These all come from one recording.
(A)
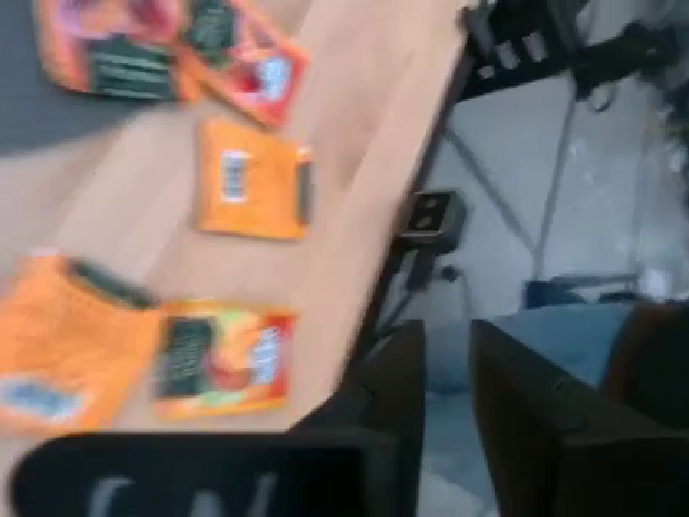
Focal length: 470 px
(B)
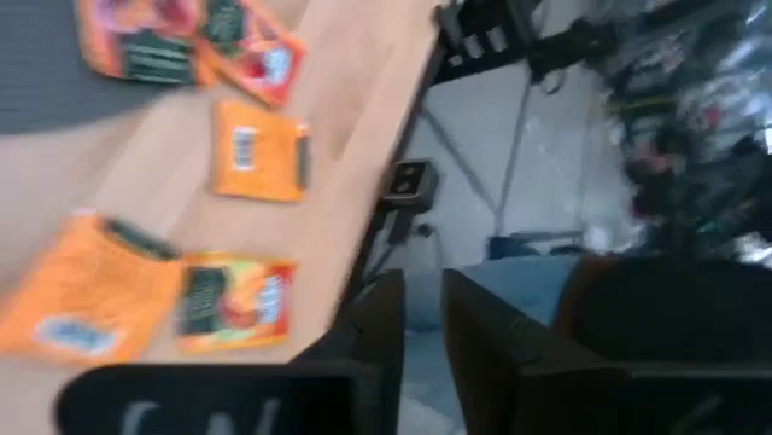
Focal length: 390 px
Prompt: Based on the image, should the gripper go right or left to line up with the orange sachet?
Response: Left

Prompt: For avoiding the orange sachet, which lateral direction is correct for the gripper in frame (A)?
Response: Right

